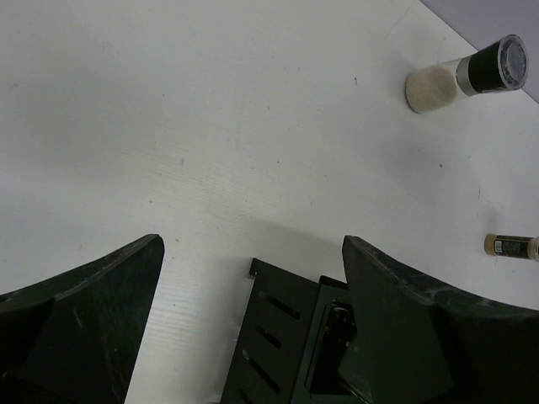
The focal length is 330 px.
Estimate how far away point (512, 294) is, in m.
0.622
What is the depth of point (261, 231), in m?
0.386
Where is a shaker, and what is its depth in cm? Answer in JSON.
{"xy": [468, 77], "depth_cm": 40.2}
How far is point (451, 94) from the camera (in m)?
0.436
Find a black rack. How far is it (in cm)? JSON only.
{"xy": [290, 336], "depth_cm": 28.0}
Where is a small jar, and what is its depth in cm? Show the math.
Position in the image: (513, 246)
Endpoints: (511, 257), (512, 236)
Span in pixels = √((512 − 511)² + (257 − 236)²) = 21 px
True span ≈ 3.5 cm
Depth = focal length × true span / span in pixels = 330 × 3.5 / 21 = 55.0 cm
